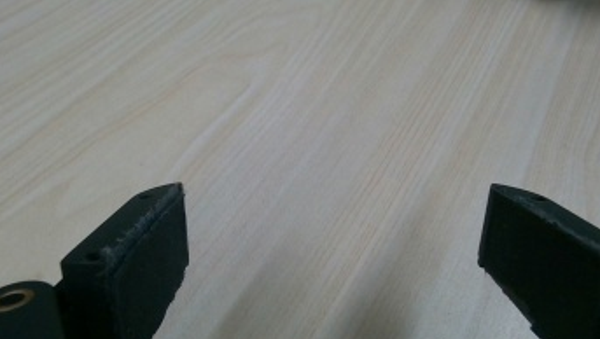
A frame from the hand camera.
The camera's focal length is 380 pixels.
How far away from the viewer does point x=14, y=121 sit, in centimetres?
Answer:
I'd estimate 16.5 centimetres.
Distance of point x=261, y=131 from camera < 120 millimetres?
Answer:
no
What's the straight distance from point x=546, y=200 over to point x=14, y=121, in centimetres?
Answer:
Close to 19.9 centimetres.
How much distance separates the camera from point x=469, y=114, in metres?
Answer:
It's about 0.174 metres away.
